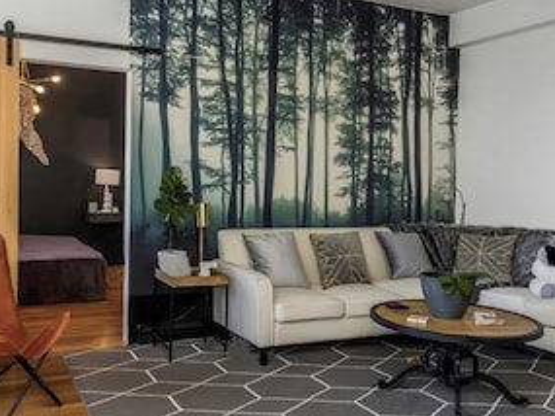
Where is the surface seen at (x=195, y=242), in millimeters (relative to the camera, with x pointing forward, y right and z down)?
(4669, -663, 270)

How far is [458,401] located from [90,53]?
3288 mm

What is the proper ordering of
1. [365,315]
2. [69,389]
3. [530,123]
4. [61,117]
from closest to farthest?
[69,389], [365,315], [530,123], [61,117]

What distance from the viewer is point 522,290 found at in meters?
4.47

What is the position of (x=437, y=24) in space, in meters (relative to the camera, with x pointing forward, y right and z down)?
(5.74, 1.53, -1.79)

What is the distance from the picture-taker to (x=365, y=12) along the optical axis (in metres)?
5.33

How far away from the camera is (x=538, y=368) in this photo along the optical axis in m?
4.07

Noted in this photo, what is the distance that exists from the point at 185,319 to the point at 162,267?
2.01ft

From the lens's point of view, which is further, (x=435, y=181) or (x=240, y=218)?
(x=435, y=181)

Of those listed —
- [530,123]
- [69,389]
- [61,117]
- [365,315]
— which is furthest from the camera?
[61,117]

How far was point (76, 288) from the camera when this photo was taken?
564 cm

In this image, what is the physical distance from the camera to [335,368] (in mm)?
3929

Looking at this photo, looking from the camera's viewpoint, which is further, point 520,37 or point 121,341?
point 520,37

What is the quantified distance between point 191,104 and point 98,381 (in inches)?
86.2

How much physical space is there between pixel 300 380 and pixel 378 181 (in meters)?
2.35

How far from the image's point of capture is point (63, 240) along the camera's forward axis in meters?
6.91

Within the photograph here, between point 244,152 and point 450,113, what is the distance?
228 cm

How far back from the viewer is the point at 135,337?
4362mm

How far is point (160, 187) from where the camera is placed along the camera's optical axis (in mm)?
4389

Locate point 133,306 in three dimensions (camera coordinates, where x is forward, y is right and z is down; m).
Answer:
(4.37, -1.09, 0.74)

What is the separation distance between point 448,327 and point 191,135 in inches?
95.5

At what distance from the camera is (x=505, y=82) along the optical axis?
549cm

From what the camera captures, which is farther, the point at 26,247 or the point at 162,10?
the point at 26,247
